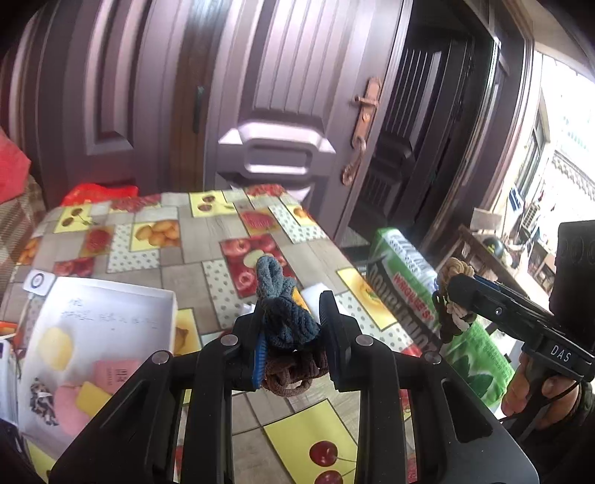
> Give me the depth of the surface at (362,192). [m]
Depth: 1.965m.
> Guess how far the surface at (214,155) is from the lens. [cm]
Approximately 79.1cm.
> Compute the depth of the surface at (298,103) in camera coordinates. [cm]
It's roughly 77.7cm from the lens.
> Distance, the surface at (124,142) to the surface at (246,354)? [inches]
It's about 35.4in.
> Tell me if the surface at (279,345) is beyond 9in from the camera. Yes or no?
no
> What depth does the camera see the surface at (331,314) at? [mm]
Roughly 100mm from the viewpoint.
